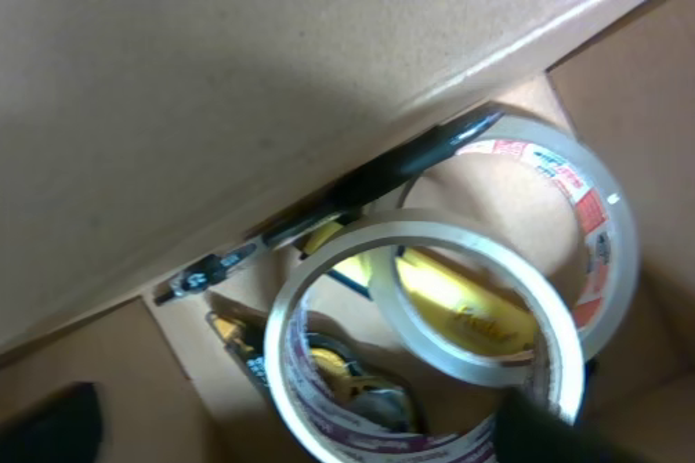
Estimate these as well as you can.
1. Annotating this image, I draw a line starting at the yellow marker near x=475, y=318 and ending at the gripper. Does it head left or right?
left
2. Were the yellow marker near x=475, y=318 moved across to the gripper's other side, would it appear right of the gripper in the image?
no
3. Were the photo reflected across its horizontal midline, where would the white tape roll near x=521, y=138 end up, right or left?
right
